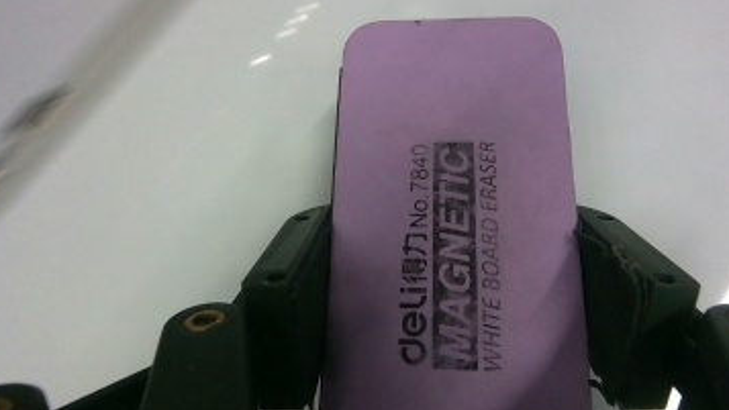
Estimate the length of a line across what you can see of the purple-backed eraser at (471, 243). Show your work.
Actual size ≈ 4.5 cm
Edges: (333, 243), (574, 243)
Size in pixels = 574 − 333 = 241 px
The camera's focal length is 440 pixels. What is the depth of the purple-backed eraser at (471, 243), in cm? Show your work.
Distance from the camera = focal length × actual size ÷ size in pixels = 440 × 4.5 ÷ 241 = 8.2 cm
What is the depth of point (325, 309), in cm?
8.2
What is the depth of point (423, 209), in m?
0.085
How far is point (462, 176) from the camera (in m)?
0.087
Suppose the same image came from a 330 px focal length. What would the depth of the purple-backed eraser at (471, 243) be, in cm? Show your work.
Distance from the camera = focal length × actual size ÷ size in pixels = 330 × 4.5 ÷ 241 = 6.2 cm
